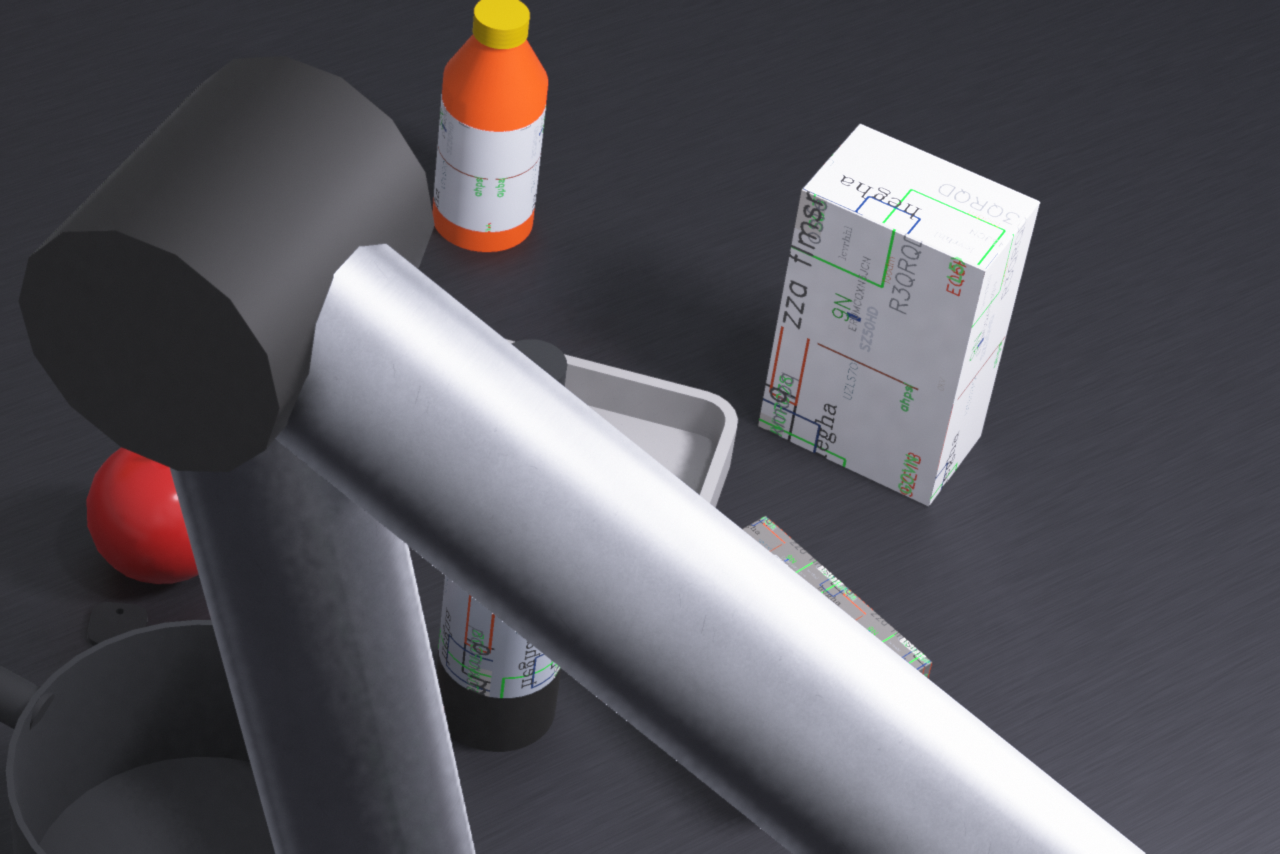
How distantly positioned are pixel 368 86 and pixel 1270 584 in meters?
0.611

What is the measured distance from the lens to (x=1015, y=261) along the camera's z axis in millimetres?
1621

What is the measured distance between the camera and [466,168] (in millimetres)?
1756

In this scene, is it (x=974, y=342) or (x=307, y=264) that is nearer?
(x=307, y=264)

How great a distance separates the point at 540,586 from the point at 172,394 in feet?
0.389

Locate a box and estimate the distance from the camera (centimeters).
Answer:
[895,312], 161.7 centimeters

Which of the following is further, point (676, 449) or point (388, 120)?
point (676, 449)

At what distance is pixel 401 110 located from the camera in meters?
1.878

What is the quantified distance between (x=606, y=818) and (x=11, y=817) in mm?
293

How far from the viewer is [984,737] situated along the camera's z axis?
36.29 inches

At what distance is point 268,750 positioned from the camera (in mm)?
1019

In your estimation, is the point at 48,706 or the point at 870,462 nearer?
the point at 48,706

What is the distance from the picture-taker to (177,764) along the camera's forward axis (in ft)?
4.935

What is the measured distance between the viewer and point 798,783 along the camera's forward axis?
90.4cm

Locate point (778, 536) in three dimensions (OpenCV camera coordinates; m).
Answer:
(0.068, 0.054, 1.557)

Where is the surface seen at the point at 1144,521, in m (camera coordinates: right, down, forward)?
(0.270, 0.051, 1.697)

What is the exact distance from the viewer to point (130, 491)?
154.7 cm

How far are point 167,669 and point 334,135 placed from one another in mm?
593
